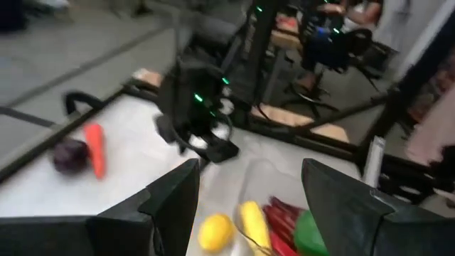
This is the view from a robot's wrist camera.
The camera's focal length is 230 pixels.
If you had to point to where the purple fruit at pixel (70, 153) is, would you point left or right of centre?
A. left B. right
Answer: A
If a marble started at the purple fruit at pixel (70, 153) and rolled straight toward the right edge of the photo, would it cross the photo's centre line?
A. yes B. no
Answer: A
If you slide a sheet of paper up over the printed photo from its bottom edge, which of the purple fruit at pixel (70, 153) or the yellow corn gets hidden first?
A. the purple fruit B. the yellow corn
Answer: B
